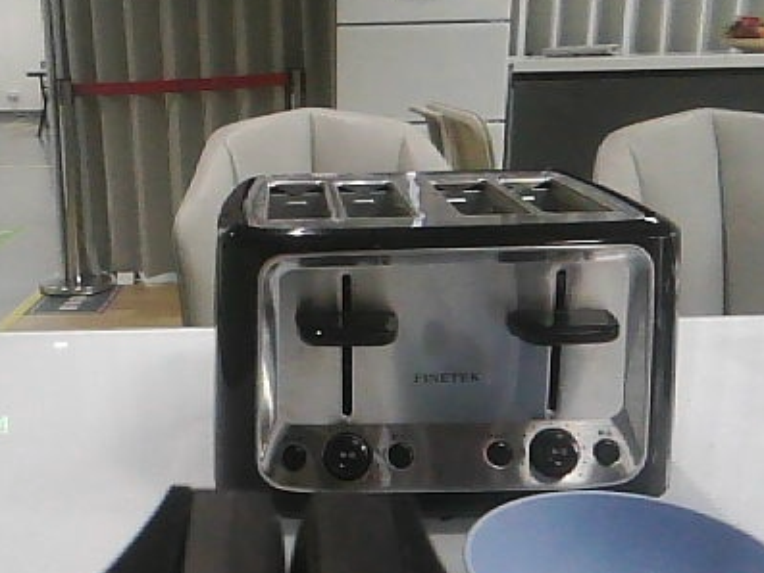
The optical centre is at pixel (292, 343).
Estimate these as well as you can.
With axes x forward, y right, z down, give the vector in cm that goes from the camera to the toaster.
(51.6, 8.2, -0.4)
